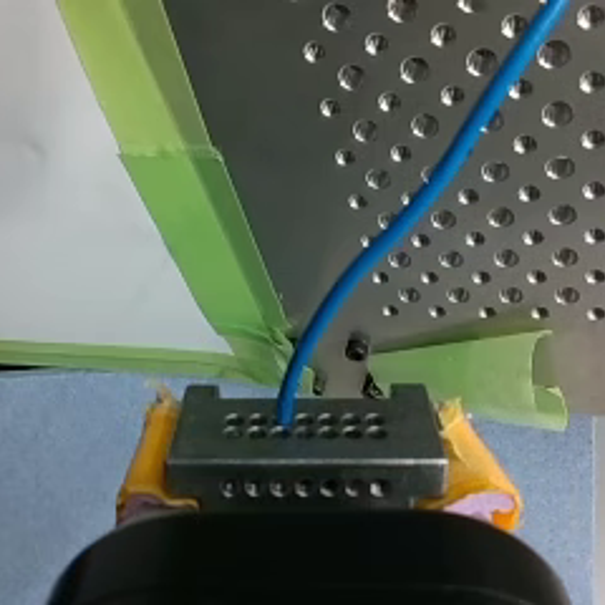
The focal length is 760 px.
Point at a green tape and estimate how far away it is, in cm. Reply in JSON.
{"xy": [482, 371], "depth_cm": 33.2}
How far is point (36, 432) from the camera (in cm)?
50.0
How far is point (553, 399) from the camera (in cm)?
34.2
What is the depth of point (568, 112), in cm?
23.4
